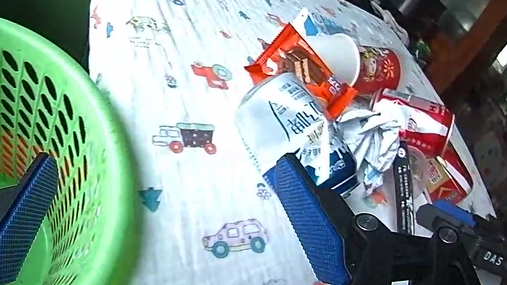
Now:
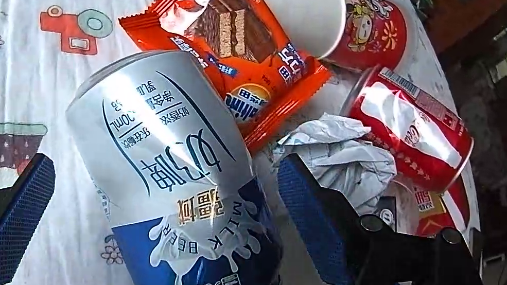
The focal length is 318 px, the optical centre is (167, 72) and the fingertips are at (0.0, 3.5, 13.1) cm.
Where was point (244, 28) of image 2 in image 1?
[308, 68]
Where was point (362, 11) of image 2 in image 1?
[369, 55]
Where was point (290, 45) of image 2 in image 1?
[333, 75]
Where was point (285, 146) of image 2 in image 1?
[340, 122]
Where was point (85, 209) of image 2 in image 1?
[244, 169]
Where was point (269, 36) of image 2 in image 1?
[322, 71]
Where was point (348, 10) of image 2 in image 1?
[360, 56]
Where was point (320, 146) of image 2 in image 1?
[356, 121]
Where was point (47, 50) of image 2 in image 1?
[201, 85]
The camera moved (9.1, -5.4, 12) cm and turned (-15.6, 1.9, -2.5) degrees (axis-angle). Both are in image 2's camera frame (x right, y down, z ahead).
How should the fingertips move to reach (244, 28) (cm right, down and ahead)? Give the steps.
Same point in image 1: (308, 68)
Lens distortion: too large to triangulate
Depth ≈ 17.5 cm
Right of the camera = (x − centre x) × depth / focal length = (244 − 167) × 17.5 / 318 = 4.2 cm
Down from the camera = (y − centre y) × depth / focal length = (28 − 72) × 17.5 / 318 = -2.4 cm
From the fingertips = (right, down, depth) − fingertips = (4.2, -2.4, 17.5) − (0.0, 3.5, 13.1) = (4.2, -5.9, 4.4) cm
Would closing now pinch that exact spot? no
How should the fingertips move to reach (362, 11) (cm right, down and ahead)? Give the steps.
Same point in image 1: (369, 55)
Lens distortion: too large to triangulate
Depth ≈ 21.6 cm
Right of the camera ≈ 15.5 cm
Down from the camera ≈ -4.8 cm
From the fingertips = (right, down, depth) − fingertips = (15.5, -4.8, 21.6) − (0.0, 3.5, 13.1) = (15.5, -8.3, 8.5) cm
Would closing now pinch that exact spot? no
